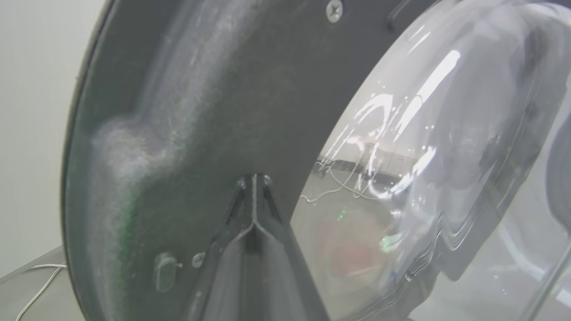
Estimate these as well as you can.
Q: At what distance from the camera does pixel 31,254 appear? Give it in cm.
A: 75.0
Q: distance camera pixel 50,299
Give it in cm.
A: 67.6
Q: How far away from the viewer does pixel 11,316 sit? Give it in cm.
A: 62.3
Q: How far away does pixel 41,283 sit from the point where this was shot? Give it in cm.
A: 72.2
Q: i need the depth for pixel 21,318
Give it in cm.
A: 62.0
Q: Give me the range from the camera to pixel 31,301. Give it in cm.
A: 66.5
